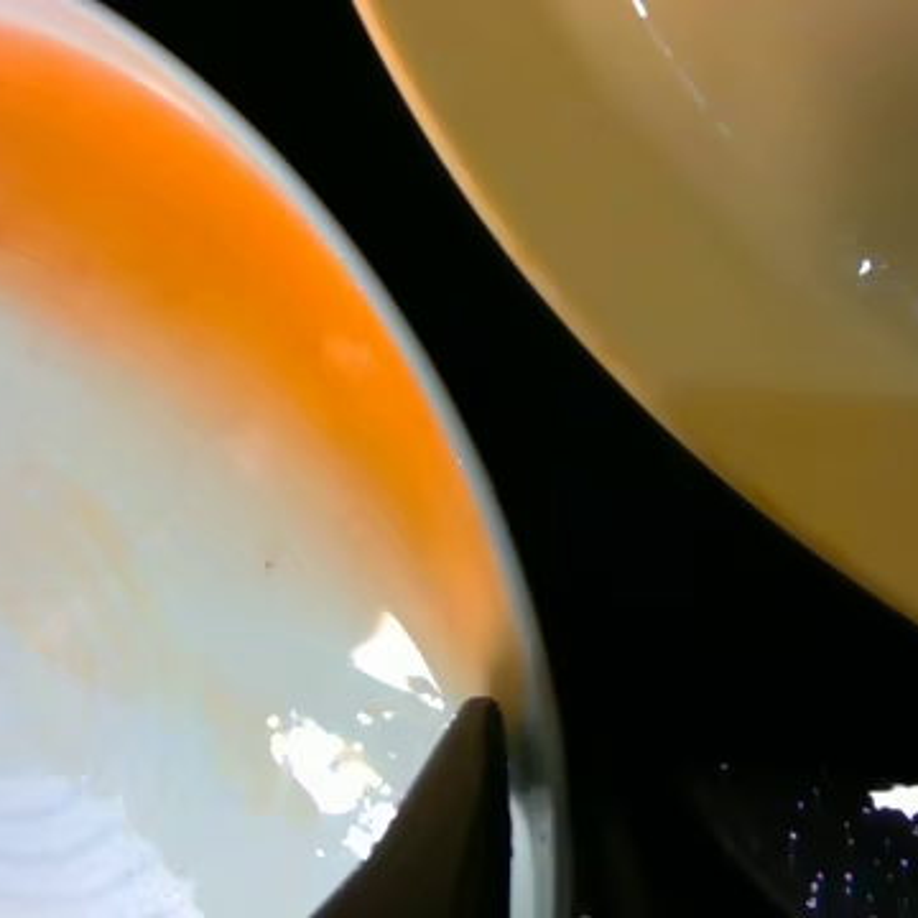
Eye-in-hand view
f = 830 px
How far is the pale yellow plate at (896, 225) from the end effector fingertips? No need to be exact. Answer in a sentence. Distance is 68 mm.
